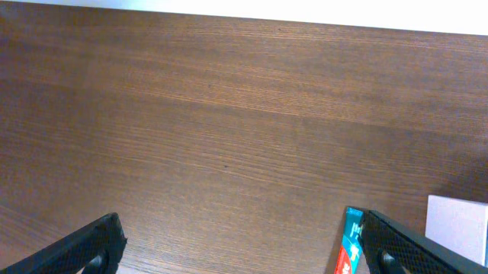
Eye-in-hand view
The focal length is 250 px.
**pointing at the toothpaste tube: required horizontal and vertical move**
13.8 cm right / 20.5 cm down.

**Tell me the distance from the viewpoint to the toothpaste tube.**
32.2 cm.

